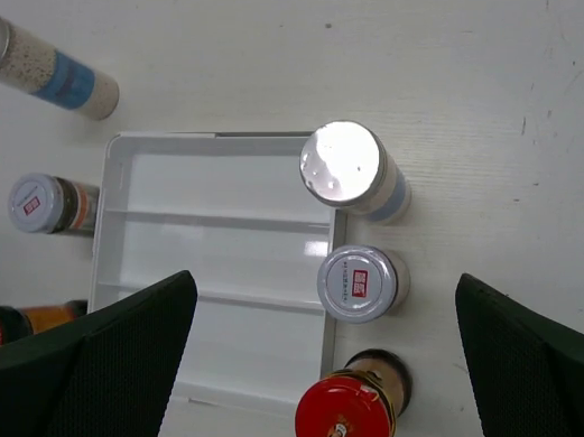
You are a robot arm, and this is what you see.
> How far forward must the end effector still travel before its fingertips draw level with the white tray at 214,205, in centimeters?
24.4 cm
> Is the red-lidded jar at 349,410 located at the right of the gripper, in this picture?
yes
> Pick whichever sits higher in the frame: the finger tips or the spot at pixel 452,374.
the finger tips
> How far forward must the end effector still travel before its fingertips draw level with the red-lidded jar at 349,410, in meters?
0.009 m
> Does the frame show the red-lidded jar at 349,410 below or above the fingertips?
below
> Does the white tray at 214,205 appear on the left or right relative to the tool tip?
left
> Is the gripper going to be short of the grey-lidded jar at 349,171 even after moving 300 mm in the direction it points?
no
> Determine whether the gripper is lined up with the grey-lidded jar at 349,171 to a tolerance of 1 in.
no
